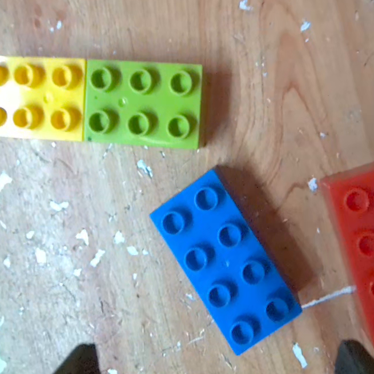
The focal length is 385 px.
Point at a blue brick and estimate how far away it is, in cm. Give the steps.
Location: (227, 260)
Opposite edges: (180, 192), (271, 334)
Span in the image = sqrt((271 - 180)^2 + (334 - 192)^2) = 169 px
Actual span: about 6.5 cm
Distance from the camera = focal length * actual span / span in the image = 385 * 6.5 / 169 = 14.8 cm
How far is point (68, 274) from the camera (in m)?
0.184
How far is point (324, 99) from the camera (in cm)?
17.2
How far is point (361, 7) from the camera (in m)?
0.171
